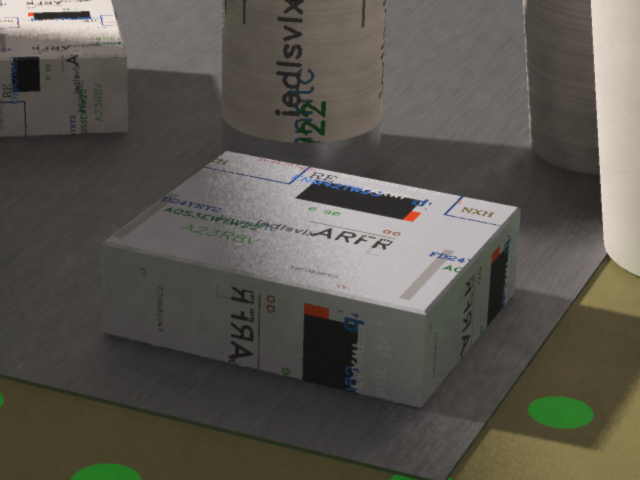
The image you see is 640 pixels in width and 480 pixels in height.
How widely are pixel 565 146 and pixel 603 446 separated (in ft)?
0.593

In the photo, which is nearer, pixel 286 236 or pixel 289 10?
pixel 286 236

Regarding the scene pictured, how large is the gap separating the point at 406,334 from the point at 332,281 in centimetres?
2.5

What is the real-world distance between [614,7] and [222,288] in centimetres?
13.7

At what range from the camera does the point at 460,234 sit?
52.9 cm

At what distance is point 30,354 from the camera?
0.519 meters

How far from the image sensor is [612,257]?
0.584 meters

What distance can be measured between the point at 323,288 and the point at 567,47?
0.171 metres

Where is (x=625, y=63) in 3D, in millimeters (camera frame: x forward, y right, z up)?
(545, 86, 50)

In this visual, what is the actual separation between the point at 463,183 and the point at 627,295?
89 mm

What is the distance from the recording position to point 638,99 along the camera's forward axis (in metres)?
0.546

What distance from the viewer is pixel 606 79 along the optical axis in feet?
1.828

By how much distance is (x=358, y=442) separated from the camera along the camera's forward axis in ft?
1.579

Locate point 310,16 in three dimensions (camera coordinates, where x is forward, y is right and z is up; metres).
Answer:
(0.606, -0.003, 0.070)

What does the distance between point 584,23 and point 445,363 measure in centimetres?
15.9

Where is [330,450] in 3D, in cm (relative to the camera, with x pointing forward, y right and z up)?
(47.7, 0.3, -5.2)

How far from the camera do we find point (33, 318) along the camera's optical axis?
538mm

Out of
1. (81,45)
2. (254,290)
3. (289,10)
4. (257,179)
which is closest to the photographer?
(254,290)

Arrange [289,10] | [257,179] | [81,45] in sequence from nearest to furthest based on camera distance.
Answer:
[257,179] → [289,10] → [81,45]

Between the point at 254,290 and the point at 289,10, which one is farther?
the point at 289,10

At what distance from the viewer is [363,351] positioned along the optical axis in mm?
497

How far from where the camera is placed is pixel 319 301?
0.497 m
